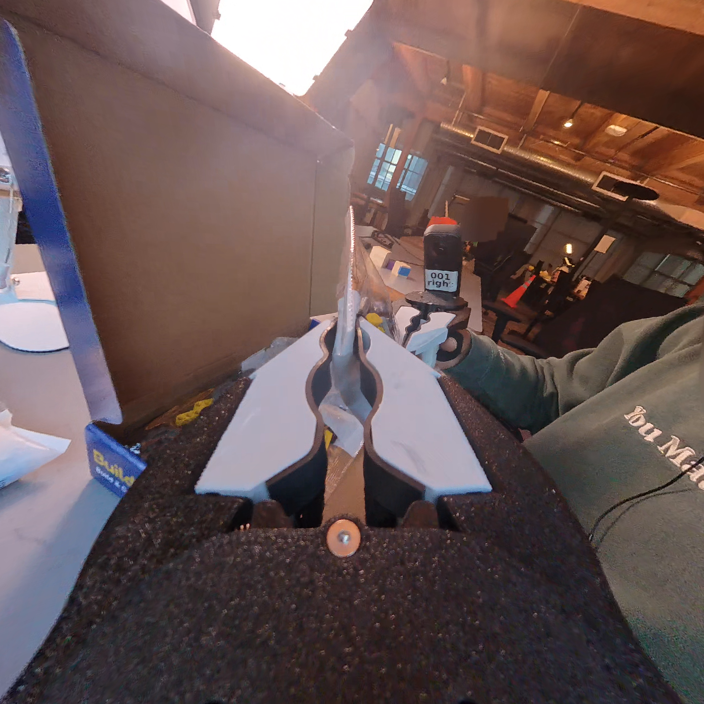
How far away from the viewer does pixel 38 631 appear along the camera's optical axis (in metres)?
0.16

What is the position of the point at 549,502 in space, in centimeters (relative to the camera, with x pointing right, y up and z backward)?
(4.1, -3.2, -6.2)

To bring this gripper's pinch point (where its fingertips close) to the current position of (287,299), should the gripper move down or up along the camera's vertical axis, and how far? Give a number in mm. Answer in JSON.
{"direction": "up", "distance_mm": 57}

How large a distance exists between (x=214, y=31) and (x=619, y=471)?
0.91 meters

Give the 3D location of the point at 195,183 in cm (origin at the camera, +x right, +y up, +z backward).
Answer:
(-12.7, 13.6, -23.9)

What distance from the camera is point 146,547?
0.177 ft

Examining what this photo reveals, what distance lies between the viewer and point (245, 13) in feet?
1.72

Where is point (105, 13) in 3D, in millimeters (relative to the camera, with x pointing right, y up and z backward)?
(-120, 164, -143)

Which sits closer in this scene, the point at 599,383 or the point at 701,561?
the point at 701,561

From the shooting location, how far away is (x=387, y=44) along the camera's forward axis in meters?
0.55

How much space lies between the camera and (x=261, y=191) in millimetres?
311

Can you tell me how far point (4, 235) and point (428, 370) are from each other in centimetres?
44.7

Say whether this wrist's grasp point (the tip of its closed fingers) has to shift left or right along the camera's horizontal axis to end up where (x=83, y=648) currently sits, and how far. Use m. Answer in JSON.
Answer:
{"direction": "left", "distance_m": 0.038}

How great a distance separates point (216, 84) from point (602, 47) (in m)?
4.45

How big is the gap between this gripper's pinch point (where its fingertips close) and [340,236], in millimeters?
313

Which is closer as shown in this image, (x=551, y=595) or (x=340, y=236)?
(x=551, y=595)

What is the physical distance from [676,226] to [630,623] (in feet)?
24.54

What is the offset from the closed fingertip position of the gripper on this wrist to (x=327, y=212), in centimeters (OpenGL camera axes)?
(-3.4, 18.2, -26.1)

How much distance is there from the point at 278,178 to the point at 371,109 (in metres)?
5.89

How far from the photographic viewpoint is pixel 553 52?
116.55 inches

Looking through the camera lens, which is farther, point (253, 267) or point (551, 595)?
point (253, 267)

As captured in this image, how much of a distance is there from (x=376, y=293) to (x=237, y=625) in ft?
0.48

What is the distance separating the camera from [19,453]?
0.21 m

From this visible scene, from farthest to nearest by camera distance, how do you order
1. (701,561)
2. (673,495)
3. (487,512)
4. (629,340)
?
(629,340)
(673,495)
(701,561)
(487,512)

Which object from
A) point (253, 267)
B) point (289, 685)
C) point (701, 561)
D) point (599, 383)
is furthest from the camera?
point (599, 383)

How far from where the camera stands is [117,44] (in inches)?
6.38

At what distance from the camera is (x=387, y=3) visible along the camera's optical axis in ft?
10.88
